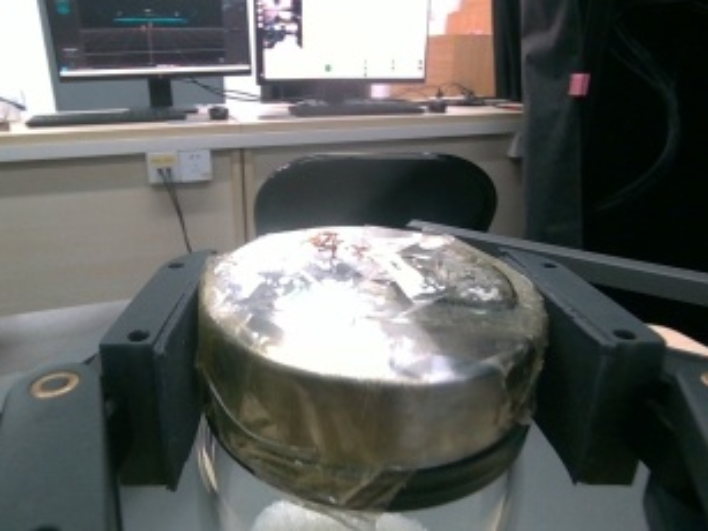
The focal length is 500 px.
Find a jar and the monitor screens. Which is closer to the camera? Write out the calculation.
Jar: at (370, 359), depth ≈ 6.5 cm
Monitor screens: at (342, 31), depth ≈ 168.8 cm
Depths: 6.5 < 168.8
Closer to the camera: jar
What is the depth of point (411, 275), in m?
0.086
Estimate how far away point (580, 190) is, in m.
1.390
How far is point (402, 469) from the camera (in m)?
0.064
